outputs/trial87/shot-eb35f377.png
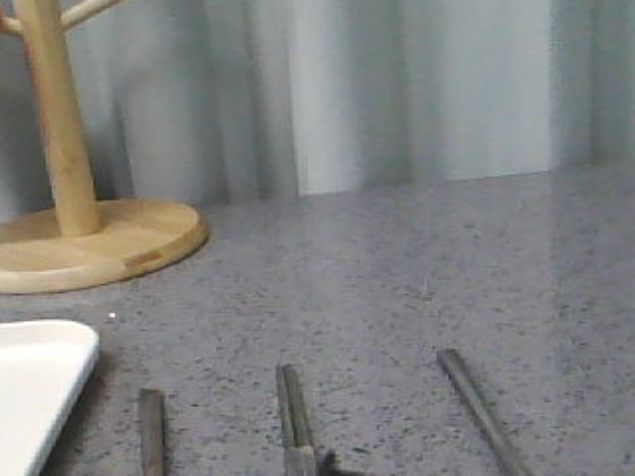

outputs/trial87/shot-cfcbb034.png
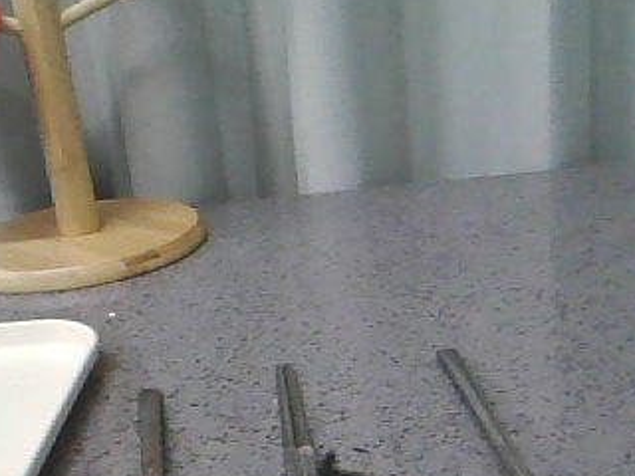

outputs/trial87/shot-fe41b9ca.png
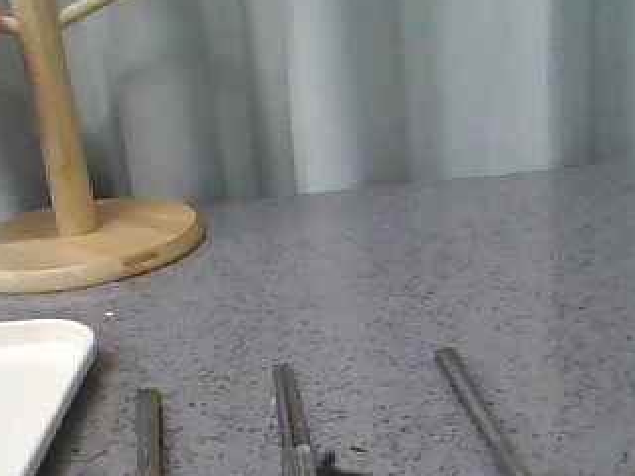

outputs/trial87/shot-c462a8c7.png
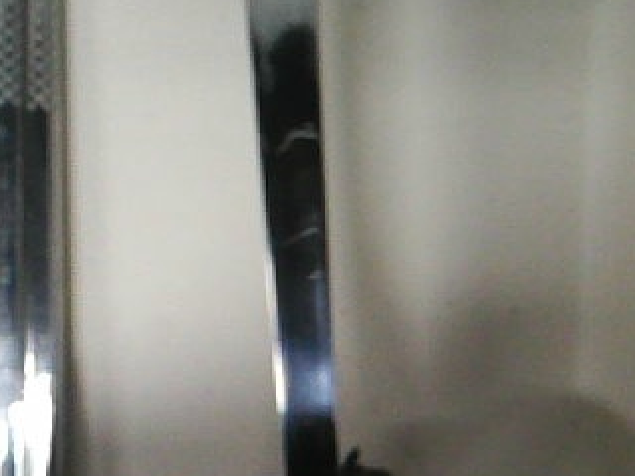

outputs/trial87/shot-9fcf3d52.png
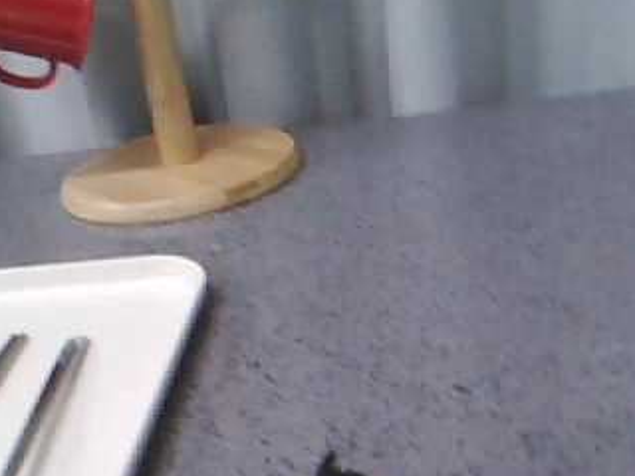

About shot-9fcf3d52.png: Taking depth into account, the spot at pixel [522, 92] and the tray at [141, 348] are 37.7 cm apart.
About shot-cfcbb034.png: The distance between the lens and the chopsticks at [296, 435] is 35.1 cm.
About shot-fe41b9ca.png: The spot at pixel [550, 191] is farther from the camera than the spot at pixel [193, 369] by 21.0 cm.
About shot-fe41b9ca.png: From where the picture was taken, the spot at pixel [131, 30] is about 63.7 cm away.
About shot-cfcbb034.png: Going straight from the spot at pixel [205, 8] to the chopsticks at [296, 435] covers 37.4 cm.
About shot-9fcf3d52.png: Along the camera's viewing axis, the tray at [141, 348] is 41.2 cm out.
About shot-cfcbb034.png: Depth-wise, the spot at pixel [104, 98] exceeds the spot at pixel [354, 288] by 16.7 cm.
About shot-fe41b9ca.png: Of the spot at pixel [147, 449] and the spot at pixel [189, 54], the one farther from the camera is the spot at pixel [189, 54].
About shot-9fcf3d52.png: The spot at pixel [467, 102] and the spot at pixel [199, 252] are 25.3 cm apart.
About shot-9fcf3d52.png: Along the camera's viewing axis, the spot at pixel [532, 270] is 43.6 cm out.
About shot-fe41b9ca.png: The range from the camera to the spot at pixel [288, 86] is 64.9 cm.
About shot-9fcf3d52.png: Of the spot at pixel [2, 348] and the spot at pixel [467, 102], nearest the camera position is the spot at pixel [2, 348].
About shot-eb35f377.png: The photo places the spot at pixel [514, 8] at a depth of 64.6 cm.
